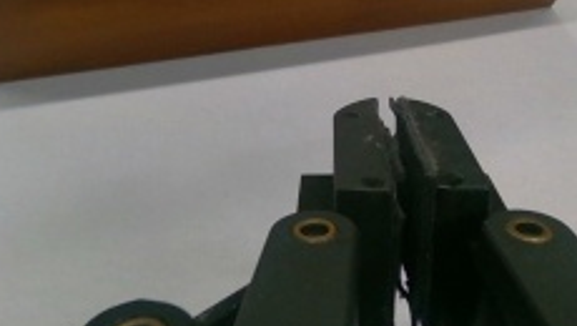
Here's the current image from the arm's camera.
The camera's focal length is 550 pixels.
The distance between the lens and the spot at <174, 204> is 17.5 centimeters.
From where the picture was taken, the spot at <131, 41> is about 19.6 centimeters away.
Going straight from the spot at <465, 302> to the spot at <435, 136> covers 2.7 centimeters.
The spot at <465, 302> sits 8.4 centimeters from the camera.
